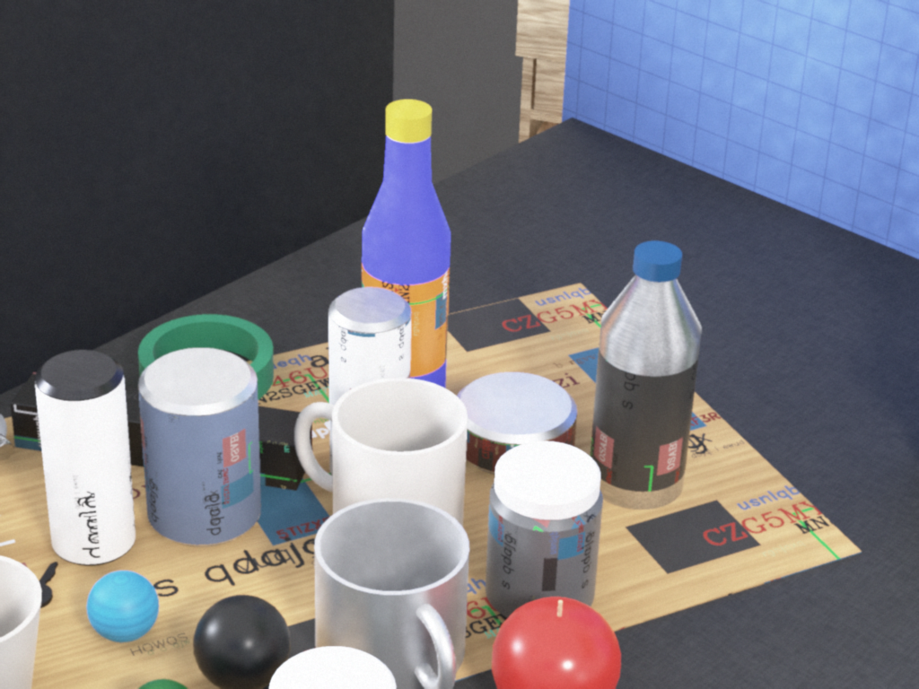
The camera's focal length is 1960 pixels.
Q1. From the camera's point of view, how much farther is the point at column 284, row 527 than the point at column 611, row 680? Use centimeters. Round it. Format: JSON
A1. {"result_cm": 17}

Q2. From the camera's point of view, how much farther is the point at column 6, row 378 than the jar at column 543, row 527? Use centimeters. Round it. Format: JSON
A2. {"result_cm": 59}

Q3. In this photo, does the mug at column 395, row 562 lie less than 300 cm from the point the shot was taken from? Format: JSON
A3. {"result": true}

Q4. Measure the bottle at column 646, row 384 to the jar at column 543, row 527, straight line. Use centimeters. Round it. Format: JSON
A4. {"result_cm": 14}

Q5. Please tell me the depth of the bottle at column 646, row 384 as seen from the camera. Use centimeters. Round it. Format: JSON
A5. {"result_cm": 125}

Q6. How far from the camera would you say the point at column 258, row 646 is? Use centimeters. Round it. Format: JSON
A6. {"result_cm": 112}

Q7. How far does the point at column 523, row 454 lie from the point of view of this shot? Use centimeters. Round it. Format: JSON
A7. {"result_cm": 119}

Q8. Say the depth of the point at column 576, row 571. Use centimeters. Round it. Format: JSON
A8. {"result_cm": 118}

